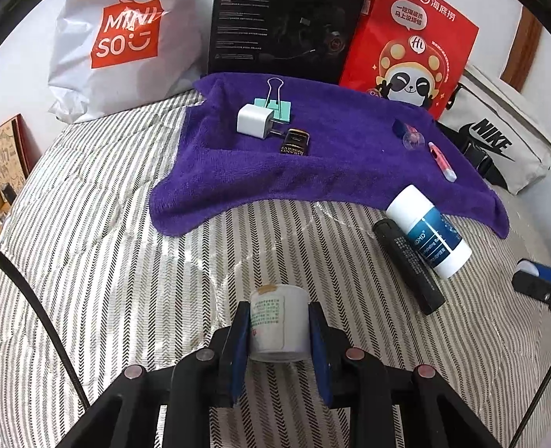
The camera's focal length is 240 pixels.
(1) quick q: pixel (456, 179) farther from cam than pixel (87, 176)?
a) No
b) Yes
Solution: b
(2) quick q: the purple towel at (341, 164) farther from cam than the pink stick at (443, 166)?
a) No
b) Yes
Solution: a
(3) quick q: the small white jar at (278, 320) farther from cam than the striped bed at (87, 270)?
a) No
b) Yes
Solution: a
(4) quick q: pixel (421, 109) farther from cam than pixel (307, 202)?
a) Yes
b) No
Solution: a
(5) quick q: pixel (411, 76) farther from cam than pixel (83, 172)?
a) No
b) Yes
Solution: b
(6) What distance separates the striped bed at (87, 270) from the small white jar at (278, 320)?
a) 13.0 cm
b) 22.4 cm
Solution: a
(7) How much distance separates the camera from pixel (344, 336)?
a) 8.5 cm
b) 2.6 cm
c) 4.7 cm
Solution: a
